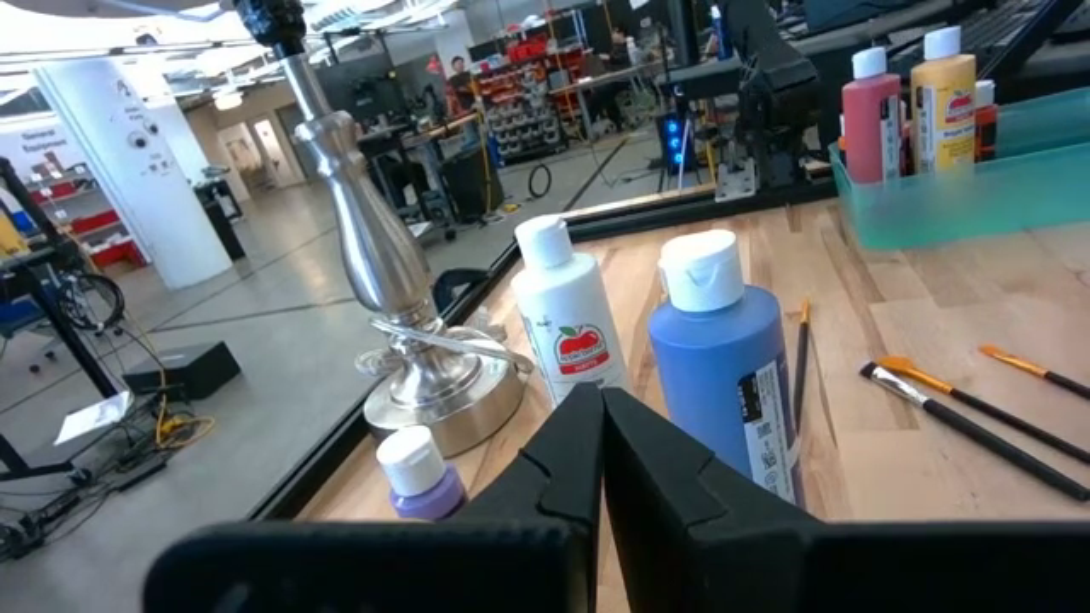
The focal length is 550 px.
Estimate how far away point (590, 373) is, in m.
0.318
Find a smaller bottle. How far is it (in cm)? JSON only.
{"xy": [426, 484], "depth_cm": 30.7}
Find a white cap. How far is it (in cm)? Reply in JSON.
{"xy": [699, 263], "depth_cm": 20.8}
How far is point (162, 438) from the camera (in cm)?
233.5
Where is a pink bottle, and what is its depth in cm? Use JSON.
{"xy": [872, 92], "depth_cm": 51.1}
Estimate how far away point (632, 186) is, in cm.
320.3
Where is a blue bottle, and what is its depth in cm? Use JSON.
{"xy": [717, 329], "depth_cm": 21.0}
